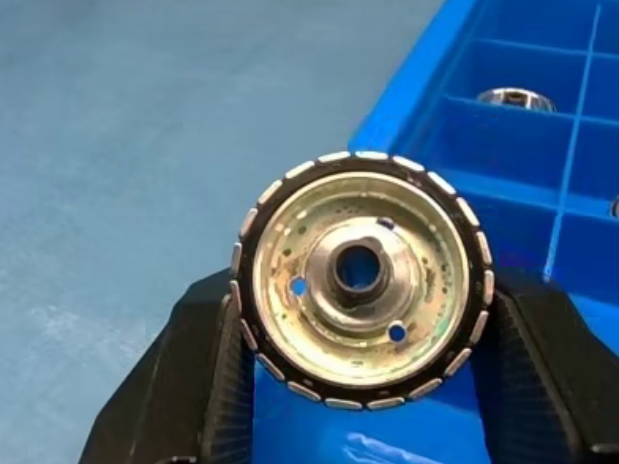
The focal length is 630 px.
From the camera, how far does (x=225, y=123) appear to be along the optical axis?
343 millimetres

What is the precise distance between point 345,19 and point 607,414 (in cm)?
40.9

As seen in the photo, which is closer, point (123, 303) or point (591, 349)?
point (591, 349)

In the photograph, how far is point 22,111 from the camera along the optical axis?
14.47 inches

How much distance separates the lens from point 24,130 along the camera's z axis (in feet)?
1.152

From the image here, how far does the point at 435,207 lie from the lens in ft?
0.306

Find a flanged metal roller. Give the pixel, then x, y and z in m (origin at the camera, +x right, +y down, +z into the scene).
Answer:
(360, 278), at (0.008, 0.007, 0.095)

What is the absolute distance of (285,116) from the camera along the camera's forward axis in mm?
345

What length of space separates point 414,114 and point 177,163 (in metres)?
0.148

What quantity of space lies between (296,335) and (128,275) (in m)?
0.179

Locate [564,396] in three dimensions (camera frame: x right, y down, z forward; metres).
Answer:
(0.028, 0.018, 0.069)

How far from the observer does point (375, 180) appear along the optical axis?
96 millimetres

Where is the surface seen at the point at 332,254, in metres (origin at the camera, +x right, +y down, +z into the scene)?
(0.003, 0.003, 0.094)

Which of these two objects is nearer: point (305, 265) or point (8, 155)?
point (305, 265)

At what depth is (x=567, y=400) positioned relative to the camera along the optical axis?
0.224 feet

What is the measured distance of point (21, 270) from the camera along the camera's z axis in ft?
0.861

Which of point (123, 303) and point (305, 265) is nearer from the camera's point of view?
point (305, 265)

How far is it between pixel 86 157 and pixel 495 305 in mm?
282
